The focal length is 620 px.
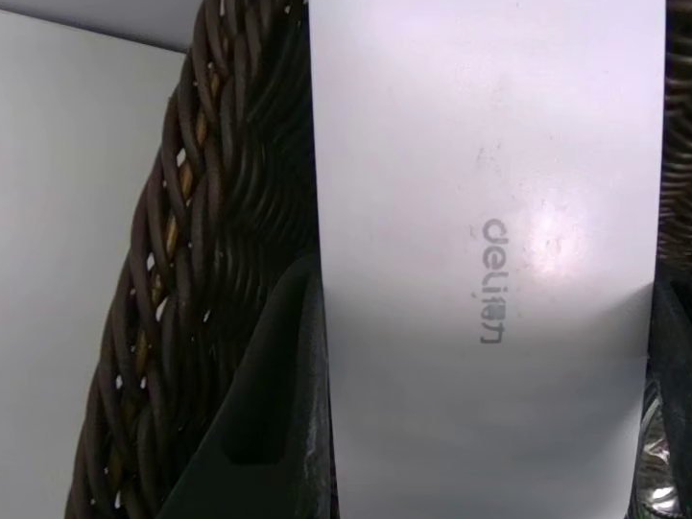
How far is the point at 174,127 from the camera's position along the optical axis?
139mm

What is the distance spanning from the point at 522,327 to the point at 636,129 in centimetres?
4.2

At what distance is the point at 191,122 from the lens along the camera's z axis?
13.8cm

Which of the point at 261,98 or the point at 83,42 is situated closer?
the point at 261,98

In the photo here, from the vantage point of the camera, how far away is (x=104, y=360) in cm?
12.6

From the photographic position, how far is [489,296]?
0.378ft

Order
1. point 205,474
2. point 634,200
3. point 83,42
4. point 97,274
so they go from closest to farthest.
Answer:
1. point 205,474
2. point 634,200
3. point 97,274
4. point 83,42

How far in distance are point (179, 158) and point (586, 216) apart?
0.278 ft

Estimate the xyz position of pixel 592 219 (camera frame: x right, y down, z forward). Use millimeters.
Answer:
(46, -8, 111)

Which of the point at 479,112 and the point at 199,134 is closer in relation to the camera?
the point at 479,112

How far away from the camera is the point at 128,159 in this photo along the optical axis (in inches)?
9.89

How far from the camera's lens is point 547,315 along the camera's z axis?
0.377 feet

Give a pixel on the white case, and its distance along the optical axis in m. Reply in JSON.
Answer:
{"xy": [489, 139], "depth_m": 0.111}

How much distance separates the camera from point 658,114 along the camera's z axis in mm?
108

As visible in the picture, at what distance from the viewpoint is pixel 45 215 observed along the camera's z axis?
9.72 inches

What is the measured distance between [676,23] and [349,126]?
3.53 inches

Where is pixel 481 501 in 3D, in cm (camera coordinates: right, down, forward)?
(2.9, 5.2, 12.8)

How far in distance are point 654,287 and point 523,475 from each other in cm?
4.8
